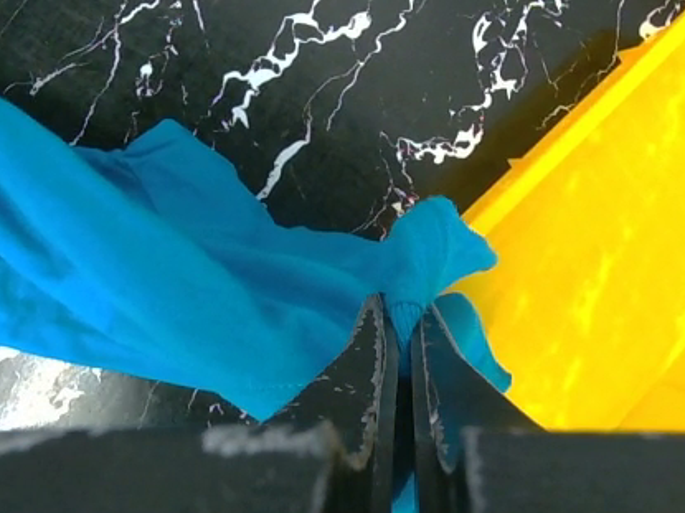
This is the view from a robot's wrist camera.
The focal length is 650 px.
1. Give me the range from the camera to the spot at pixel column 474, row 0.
42.8 cm.
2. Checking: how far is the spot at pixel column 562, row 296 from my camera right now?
47.1 cm.
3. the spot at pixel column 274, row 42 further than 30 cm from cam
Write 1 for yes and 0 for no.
1
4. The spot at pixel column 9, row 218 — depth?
31.2 cm.
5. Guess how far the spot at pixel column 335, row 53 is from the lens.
40.6 cm.
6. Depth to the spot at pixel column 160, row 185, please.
36.1 cm.
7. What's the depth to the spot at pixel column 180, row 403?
40.2 cm.
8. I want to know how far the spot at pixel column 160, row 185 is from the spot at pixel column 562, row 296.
29.2 cm.
